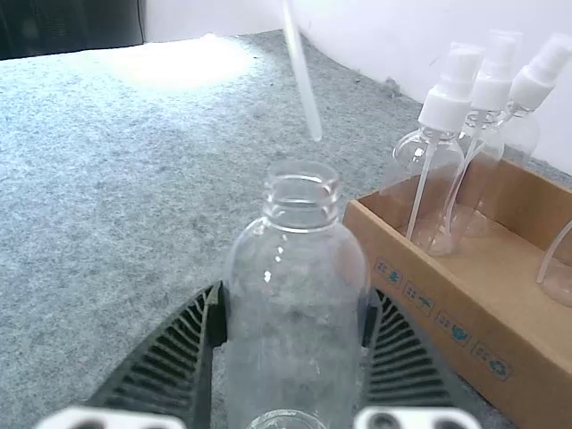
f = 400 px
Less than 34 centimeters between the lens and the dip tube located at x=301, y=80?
no
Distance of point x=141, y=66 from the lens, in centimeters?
55.2
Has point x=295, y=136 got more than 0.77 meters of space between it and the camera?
no
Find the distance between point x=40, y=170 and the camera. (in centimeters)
34.4
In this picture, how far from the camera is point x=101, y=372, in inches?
8.3
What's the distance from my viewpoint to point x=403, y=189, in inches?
9.8
